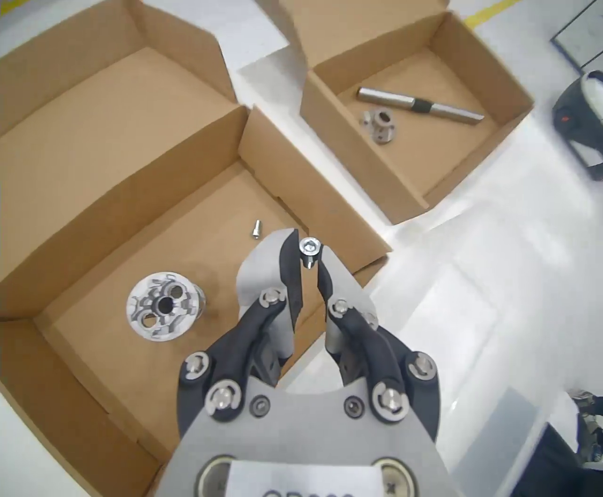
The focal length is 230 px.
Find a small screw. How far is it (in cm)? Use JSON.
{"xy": [310, 249], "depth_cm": 13.3}
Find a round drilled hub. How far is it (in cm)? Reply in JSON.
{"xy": [162, 306], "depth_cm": 19.8}
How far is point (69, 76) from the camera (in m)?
0.246
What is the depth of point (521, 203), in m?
0.354
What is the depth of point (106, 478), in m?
0.156
